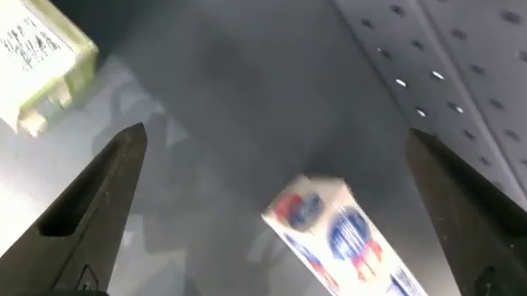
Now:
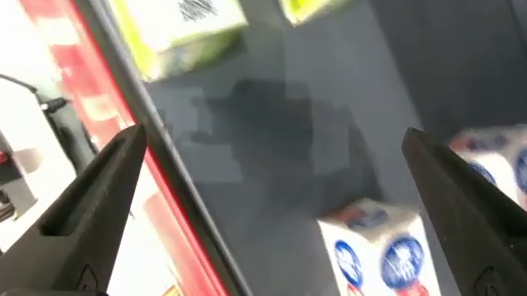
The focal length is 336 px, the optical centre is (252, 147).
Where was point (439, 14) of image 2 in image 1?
[235, 49]
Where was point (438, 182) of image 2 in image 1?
on the gripper
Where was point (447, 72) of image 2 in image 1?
[262, 115]
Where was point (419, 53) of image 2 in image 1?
[217, 108]
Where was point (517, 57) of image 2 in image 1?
[352, 64]
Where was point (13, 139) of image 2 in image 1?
out of view
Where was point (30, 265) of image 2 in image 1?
on the gripper
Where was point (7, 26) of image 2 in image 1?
out of view
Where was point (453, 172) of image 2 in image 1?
on the gripper
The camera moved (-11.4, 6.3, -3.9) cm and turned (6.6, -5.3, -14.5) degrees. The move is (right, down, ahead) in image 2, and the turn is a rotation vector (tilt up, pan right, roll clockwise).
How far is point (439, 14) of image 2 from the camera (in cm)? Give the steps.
Same point in image 1: (235, 49)
Lens distortion: small
Without the rotation = (235, 49) rotated by (-6.6, 5.3, 14.5) degrees = (286, 92)
Shift in x = 286 − 439 = -153 px
Pixels from centre = 286 − 252 = 34 px
Depth = (focal length × move right − pixels from centre × move ahead) / shift = (336 × (-11.4) − 34 × (-3.9)) / (-153) = (-3830.4 − (-132.6)) / (-153) = -3697.8 / (-153) = 24.2 cm
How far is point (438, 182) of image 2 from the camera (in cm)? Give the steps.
Same point in image 1: it moves with the camera, so can't triangulate
Depth by eye ≈ 10.1 cm
